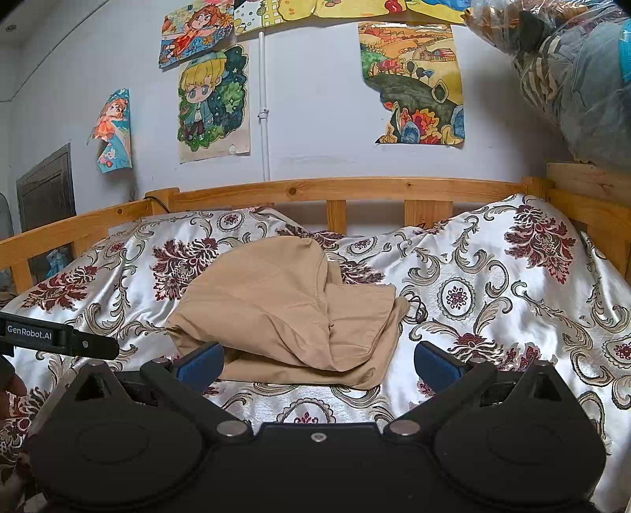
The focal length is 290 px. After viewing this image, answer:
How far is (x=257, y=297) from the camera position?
38.0cm

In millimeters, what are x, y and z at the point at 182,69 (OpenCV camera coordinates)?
(-457, -669, 724)

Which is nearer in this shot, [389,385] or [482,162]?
[389,385]

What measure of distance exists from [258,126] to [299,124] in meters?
0.119

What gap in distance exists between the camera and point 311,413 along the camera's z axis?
0.911 ft

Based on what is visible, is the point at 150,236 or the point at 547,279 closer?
the point at 547,279

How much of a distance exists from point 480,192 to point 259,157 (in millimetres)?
596

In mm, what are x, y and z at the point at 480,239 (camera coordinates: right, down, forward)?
(298, -62, 495)

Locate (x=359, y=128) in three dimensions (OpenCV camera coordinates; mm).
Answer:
(98, -377, 704)

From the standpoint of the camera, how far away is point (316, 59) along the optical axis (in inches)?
25.84

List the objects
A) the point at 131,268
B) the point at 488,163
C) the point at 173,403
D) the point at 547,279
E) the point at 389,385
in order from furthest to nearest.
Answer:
the point at 488,163 → the point at 131,268 → the point at 547,279 → the point at 389,385 → the point at 173,403

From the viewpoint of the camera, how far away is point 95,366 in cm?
7.0

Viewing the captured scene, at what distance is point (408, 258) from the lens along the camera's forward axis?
53.6cm

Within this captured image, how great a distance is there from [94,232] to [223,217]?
13.99 inches

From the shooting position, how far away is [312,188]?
28.04 inches

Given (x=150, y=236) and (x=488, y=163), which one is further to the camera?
(x=488, y=163)

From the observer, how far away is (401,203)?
691 mm

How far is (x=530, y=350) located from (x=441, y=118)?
24.17 inches

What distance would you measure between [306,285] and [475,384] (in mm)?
360

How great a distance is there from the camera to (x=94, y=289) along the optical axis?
0.420 m

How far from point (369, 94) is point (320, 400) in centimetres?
71.8

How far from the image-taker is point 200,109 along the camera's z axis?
762mm

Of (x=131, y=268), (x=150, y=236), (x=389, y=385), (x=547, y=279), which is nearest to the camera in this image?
(x=389, y=385)
